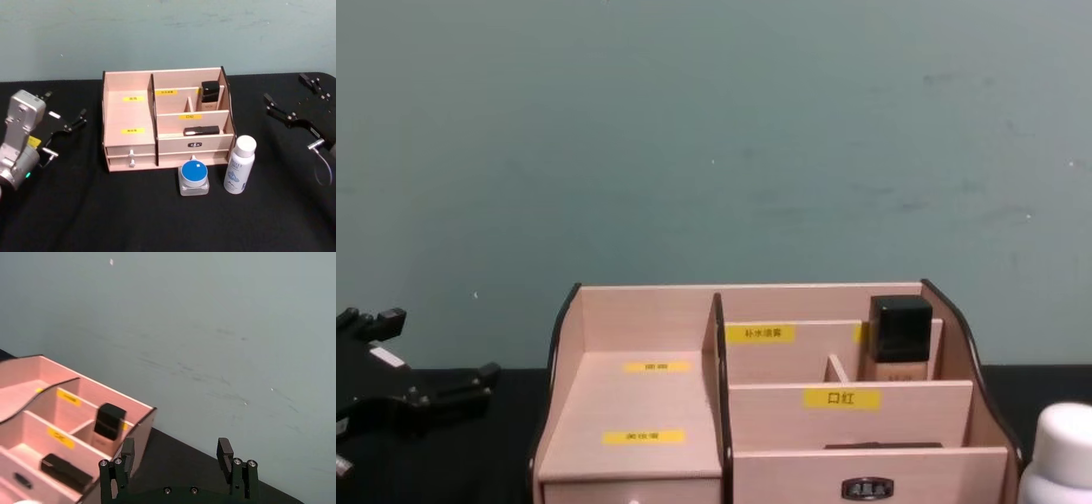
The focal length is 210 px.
farther from lens, pixel (10, 320) or the square black cap near (109, 421) ... Pixel (10, 320)
pixel (170, 282) depth ... 457 mm
camera-to-pixel (160, 350) distance ... 504 mm
larger camera distance pixel (157, 311) or pixel (230, 259) ... Pixel (157, 311)
depth excess of pixel (81, 313) over pixel (299, 390) ... 149 mm
straight-line distance pixel (157, 311) to the square black cap near (109, 421) ... 296 mm
